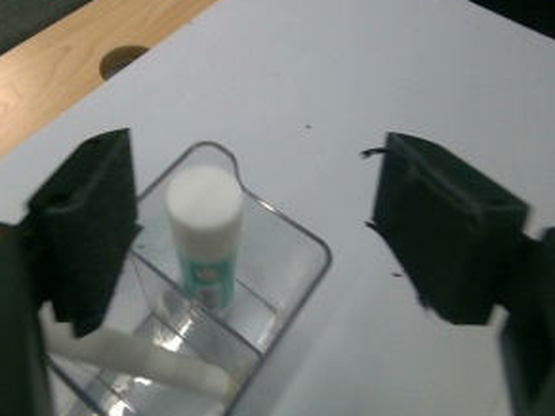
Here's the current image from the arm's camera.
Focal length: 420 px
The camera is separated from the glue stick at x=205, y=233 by 13.9 cm.
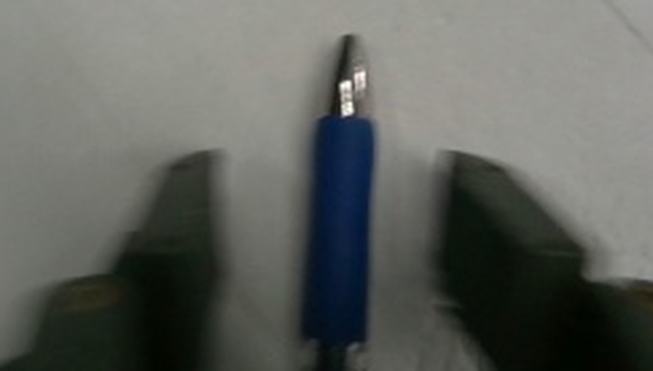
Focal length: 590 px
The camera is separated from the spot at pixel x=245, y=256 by 11.1 cm.
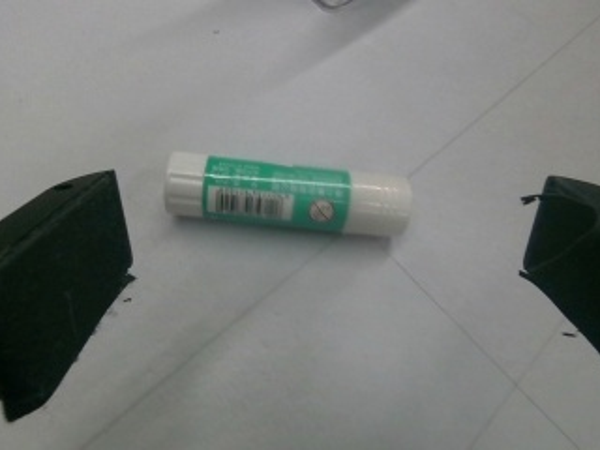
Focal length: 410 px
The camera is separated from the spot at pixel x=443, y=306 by 17.1 cm.
